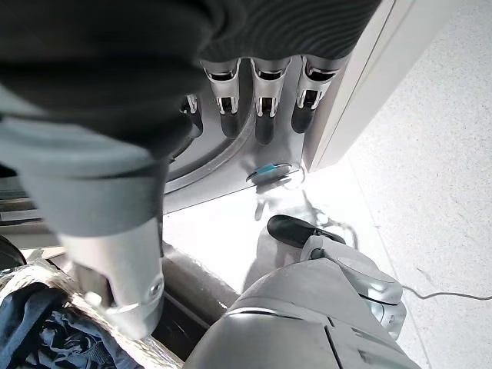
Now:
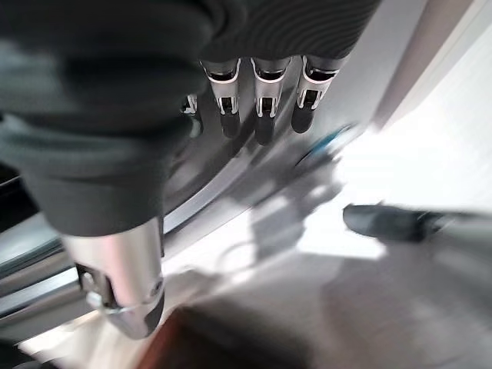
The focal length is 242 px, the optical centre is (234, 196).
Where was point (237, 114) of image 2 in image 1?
on the gripper
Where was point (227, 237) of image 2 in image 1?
[180, 218]
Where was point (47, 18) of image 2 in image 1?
on the gripper
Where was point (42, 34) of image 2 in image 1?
on the gripper
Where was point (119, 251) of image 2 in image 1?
on the gripper
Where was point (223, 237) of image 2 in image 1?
[177, 216]
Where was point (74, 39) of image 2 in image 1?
on the gripper
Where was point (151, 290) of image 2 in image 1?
on the gripper
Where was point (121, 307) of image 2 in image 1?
on the gripper
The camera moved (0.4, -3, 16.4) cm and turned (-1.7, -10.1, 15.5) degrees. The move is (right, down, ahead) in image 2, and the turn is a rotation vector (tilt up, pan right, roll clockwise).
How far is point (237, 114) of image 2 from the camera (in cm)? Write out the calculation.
Match in image 1: it moves with the camera, so can't triangulate
Depth ≈ 16.9 cm
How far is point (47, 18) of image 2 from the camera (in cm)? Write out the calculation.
Match in image 1: it moves with the camera, so can't triangulate
Depth ≈ 3.9 cm
